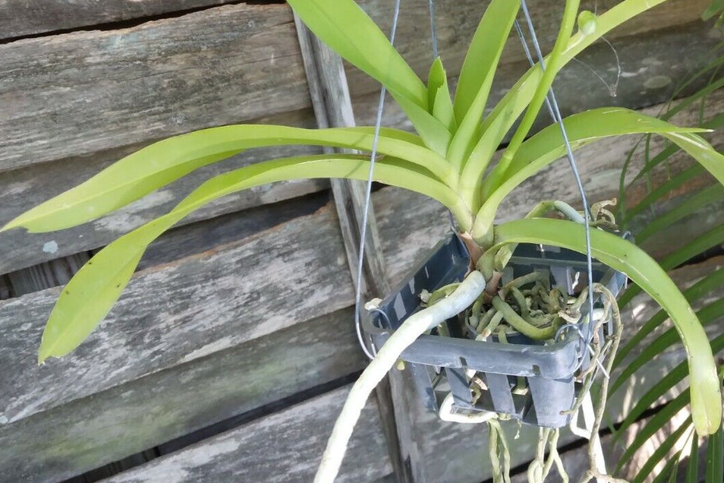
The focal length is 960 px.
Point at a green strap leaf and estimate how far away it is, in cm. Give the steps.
Location: (200, 154)
Endpoints: (6, 227), (413, 134)
Apparent span = sqrt((413 - 6)^2 + (227 - 134)^2) = 417 px
Actual span ≈ 19.6 cm
Distance = focal length * actual span / apparent span = 960 * 19.6 / 417 = 45.1 cm
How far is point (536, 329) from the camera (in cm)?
49.4
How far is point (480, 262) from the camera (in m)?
0.512
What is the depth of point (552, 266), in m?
0.526
